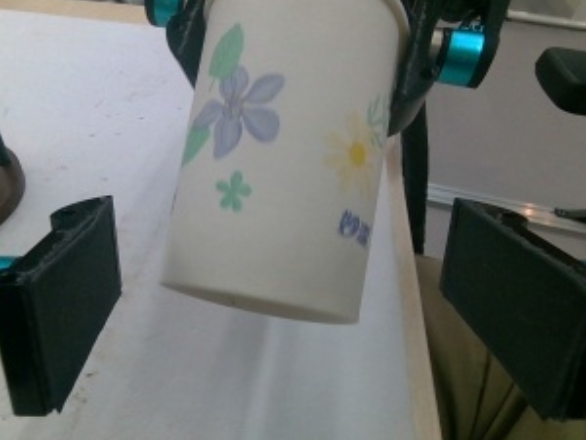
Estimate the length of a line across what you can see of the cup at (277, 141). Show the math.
Physical span ≈ 5.0 cm
Opposite edges: (188, 128), (383, 157)
Apparent span = √((383 - 188)² + (157 - 128)²) = 197 px
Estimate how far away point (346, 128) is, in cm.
9.9
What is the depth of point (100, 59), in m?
0.420
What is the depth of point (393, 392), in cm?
19.1
